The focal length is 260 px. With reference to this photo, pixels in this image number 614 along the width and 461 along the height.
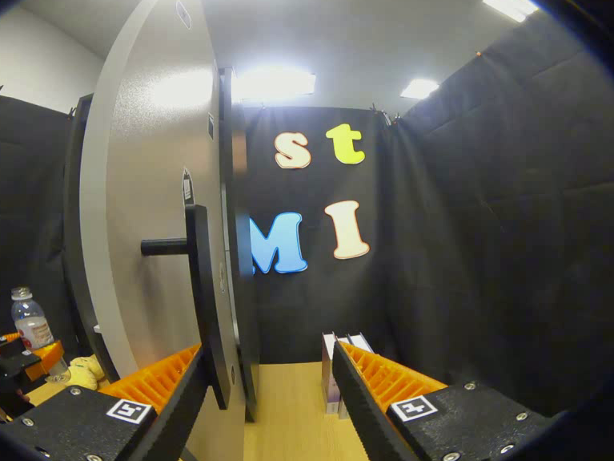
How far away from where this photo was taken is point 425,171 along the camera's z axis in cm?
89.2

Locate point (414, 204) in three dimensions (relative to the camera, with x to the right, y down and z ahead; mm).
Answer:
(407, -108, 908)

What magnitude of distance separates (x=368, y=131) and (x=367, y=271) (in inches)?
27.86

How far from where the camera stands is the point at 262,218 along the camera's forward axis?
94.5 cm

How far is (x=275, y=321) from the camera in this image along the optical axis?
87.7 centimetres

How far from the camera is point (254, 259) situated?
0.907 metres

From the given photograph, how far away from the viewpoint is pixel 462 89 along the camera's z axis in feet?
2.348

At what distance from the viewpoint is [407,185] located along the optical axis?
0.942 meters

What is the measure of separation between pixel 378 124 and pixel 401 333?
103.1 cm

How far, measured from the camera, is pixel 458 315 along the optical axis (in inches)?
27.63

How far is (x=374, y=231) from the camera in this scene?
3.198ft

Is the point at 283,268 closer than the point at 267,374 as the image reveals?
No

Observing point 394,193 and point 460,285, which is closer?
point 460,285

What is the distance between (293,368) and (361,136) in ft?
3.484

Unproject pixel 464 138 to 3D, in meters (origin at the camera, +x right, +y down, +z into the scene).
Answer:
(0.577, -0.365, 0.739)

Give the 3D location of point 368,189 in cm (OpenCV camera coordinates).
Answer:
(25.5, -18.8, 102.2)

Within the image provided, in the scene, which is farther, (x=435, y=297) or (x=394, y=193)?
(x=394, y=193)

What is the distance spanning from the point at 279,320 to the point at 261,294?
128 millimetres

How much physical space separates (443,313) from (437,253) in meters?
0.233

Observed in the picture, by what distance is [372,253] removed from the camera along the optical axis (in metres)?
0.955

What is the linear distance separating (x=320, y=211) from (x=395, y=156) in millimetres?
428

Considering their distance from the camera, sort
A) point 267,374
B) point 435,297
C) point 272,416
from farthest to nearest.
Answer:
point 435,297, point 267,374, point 272,416

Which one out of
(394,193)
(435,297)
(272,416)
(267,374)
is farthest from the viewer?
(394,193)
